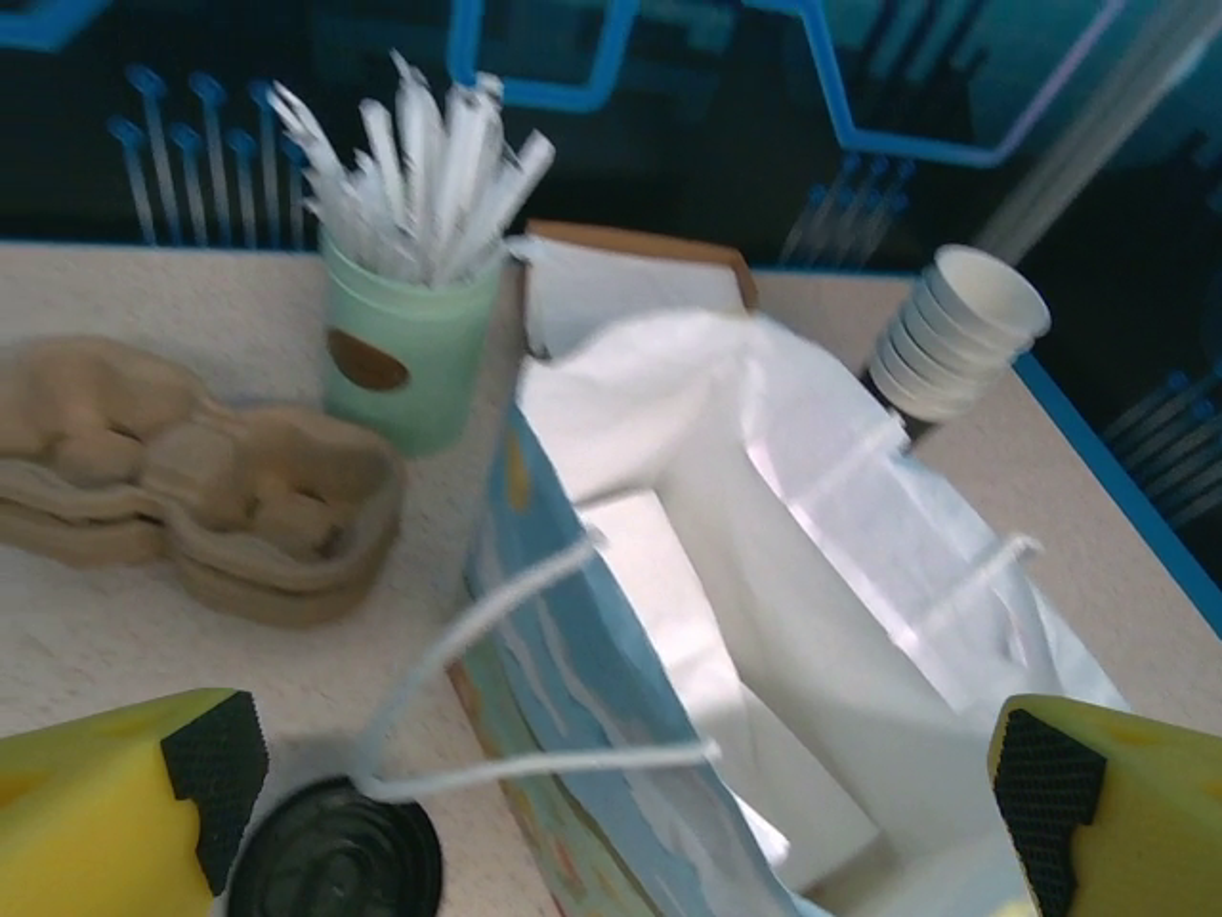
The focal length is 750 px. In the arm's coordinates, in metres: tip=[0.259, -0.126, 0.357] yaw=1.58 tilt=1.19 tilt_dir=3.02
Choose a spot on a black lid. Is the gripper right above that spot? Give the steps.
Black lid: pixel (333, 851)
Spot straight below the gripper: below the image
Offset right in the image ≈ -0.040 m
Offset up in the image ≈ 0.043 m
Image right, in the arm's axes = (cos(yaw), sin(yaw)) = (cos(1.58), sin(1.58)) = (-0.009, 1.000)
Image up, in the arm's axes = (-sin(yaw), cos(yaw)) = (-1.000, -0.009)
Move = offset right × image right + offset up × image up = -0.040 × (-0.009, 1.000) + 0.043 × (-1.000, -0.009) = (-0.043, -0.040) m
Goal = tip + move = (0.259, -0.126) + (-0.043, -0.040) = (0.216, -0.166) m
Distance to move = √((-0.043)² + (-0.040)²) = 0.059 m
Lined up (within 0.02 m)? 0.059 ≥ 0.02, so no
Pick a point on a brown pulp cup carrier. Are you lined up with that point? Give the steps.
Brown pulp cup carrier: pixel (270, 505)
Spot straight below the gripper: below the image
Offset right in the image ≈ -0.115 m
Offset up in the image ≈ 0.212 m
Image right, in the arm's axes = (cos(yaw), sin(yaw)) = (cos(1.58), sin(1.58)) = (-0.009, 1.000)
Image up, in the arm's axes = (-sin(yaw), cos(yaw)) = (-1.000, -0.009)
Move = offset right × image right + offset up × image up = -0.115 × (-0.009, 1.000) + 0.212 × (-1.000, -0.009) = (-0.211, -0.117) m
Goal = tip + move = (0.259, -0.126) + (-0.211, -0.117) = (0.048, -0.243) m
Distance to move = √((-0.211)² + (-0.117)²) = 0.241 m
Lined up (within 0.02 m)? 0.241 ≥ 0.02, so no
